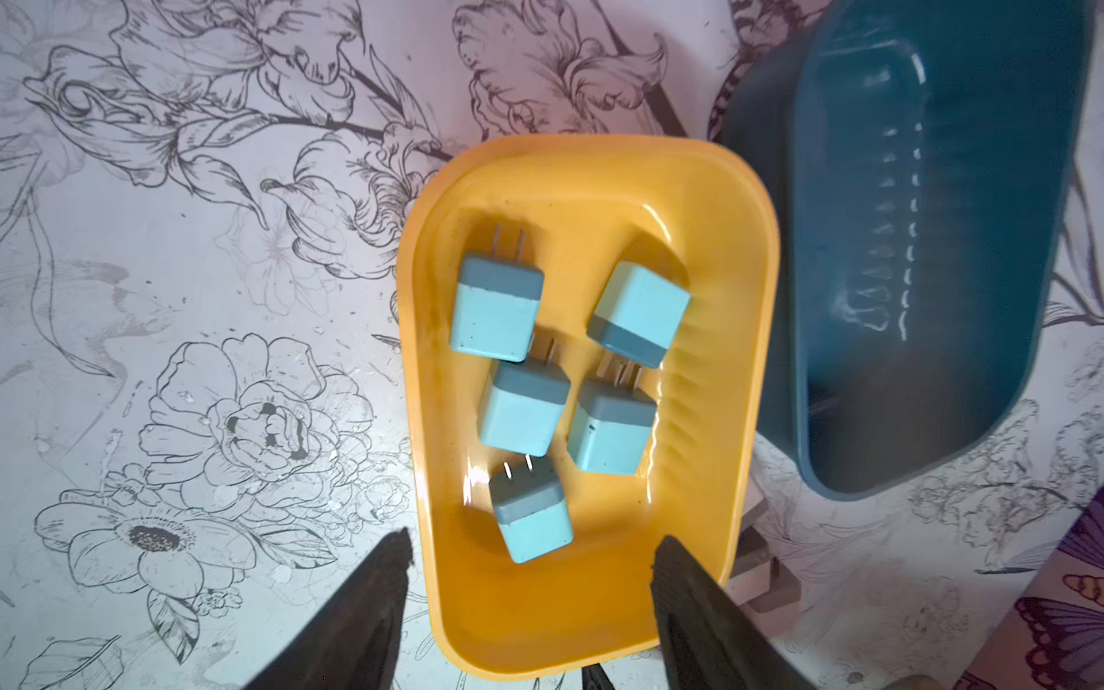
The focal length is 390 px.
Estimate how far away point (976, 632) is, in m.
0.426
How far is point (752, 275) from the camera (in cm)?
18.0
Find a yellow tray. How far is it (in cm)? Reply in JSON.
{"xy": [657, 202], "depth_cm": 21.7}
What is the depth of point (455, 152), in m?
0.195
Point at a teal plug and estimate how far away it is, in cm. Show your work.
Position in the image: (526, 490)
Edge pixels: (516, 469), (548, 552)
Apparent span = sqrt((548 - 516)^2 + (552 - 469)^2) = 89 px
Actual span: about 5.0 cm
Depth = focal length * actual span / apparent span = 390 * 5.0 / 89 = 21.9 cm
